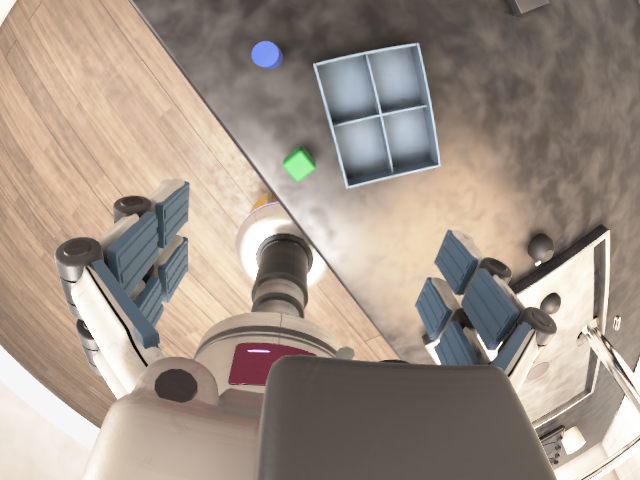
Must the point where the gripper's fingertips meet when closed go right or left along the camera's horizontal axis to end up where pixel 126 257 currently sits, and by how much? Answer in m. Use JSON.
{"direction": "left", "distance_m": 0.054}

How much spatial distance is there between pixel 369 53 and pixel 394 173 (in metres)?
0.144

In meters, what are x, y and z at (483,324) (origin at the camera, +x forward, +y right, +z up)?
(0.106, 0.061, -0.032)

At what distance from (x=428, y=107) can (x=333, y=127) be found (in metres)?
0.115

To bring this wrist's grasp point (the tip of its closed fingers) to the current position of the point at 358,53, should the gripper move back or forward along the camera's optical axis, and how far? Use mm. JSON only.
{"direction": "forward", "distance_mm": 151}

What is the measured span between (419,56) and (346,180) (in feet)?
0.553

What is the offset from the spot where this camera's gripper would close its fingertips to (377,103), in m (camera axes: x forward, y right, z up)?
(0.186, 0.068, 0.159)

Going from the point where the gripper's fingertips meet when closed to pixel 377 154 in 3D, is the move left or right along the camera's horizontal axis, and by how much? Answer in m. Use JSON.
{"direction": "right", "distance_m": 0.074}

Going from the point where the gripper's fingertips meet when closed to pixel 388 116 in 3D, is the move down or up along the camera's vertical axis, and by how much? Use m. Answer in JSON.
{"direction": "up", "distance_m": 0.154}

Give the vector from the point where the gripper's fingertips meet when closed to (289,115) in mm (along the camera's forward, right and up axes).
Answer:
(212, -34, 153)

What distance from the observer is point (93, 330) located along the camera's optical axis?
0.197 ft

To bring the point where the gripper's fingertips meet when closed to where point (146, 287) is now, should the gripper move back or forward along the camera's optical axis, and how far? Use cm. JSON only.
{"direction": "back", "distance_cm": 4.3}

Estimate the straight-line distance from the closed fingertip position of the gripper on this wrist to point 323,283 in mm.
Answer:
1498

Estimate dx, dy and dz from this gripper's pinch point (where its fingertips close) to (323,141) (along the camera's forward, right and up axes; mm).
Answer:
(229, 7, 125)

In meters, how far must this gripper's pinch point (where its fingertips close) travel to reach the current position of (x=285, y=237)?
0.898

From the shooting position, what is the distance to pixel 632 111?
1.113ft

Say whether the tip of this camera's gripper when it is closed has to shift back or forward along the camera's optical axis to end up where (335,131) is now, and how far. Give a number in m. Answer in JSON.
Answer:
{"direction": "forward", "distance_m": 0.220}

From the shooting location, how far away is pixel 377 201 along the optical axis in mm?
418

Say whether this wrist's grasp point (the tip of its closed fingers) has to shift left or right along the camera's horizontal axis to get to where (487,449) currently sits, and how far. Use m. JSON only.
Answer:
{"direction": "right", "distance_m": 0.019}

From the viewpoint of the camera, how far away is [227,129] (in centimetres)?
36.7
